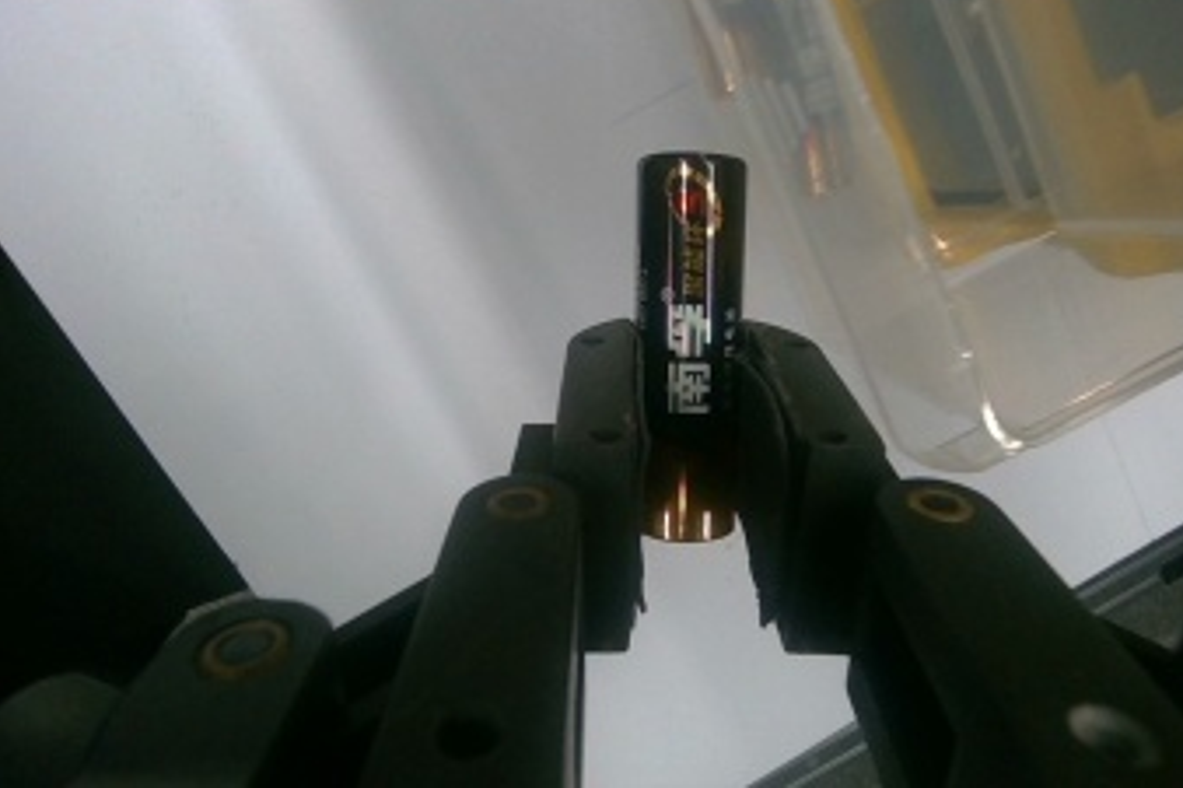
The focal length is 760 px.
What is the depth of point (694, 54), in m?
0.284
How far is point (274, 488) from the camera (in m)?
0.291
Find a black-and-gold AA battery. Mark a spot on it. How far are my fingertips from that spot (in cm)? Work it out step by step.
Where the fingertips would meet: pixel (685, 412), depth ~ 11.2 cm
Black-and-gold AA battery: pixel (691, 183), depth ~ 9.9 cm
Forward = object depth - fingertip depth = 9.9 - 11.2 = -1.3 cm
Right of the fingertips ~ 0.0 cm
Down from the fingertips ~ -3.1 cm
Straight-line distance = sqrt(forward**2 + right**2 + down**2) = sqrt((-1.3)**2 + 0.0**2 + (-3.1)**2) = 3.4 cm
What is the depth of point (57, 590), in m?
0.344
